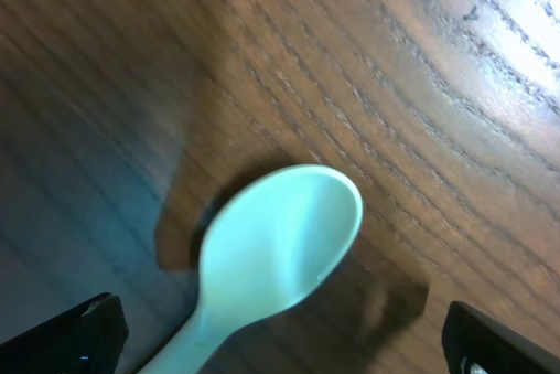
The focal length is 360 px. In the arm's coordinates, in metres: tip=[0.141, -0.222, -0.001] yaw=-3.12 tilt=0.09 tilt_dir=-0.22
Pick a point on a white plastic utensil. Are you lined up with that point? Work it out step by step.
White plastic utensil: at (283, 230)
Where the gripper would land: (280, 311)
Gap right in the picture ≈ 0.001 m
Gap up in the picture ≈ 0.024 m
Picture right, in the arm's axes = (cos(yaw), sin(yaw)) = (cos(-3.12), sin(-3.12)) = (-1.000, -0.022)
Picture up, in the arm's axes = (-sin(yaw), cos(yaw)) = (0.022, -1.000)
Move = gap right × picture right + gap up × picture up = 0.001 × (-1.000, -0.022) + 0.024 × (0.022, -1.000) = (0.000, -0.024) m
Goal = tip + move = (0.141, -0.222) + (0.000, -0.024) = (0.141, -0.246) m
Distance to move = √(0.000² + (-0.024)²) = 0.024 m
Lined up (within 0.02 m)? 0.024 ≥ 0.02, so no
